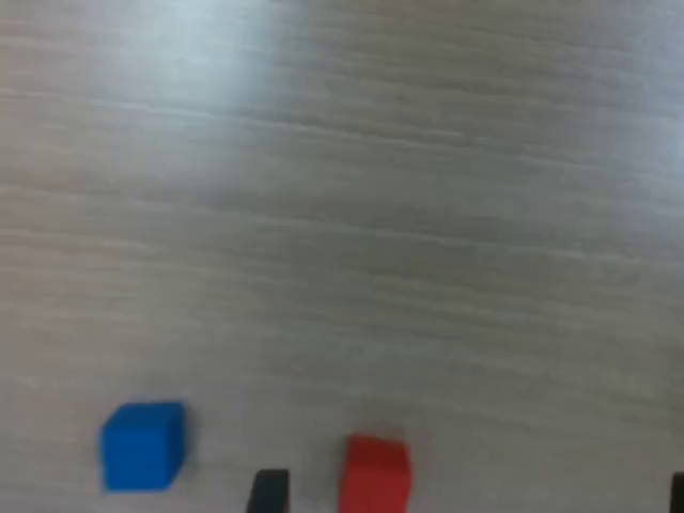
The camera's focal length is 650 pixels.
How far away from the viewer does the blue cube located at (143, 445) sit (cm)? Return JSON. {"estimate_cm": 24.7}
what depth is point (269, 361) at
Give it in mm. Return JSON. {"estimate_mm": 271}
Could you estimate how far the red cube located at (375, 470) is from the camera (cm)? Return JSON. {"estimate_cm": 24.8}
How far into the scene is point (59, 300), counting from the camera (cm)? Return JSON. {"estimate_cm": 26.9}
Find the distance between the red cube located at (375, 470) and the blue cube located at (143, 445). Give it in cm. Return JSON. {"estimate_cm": 8.8}
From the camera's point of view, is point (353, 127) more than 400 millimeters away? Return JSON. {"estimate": false}
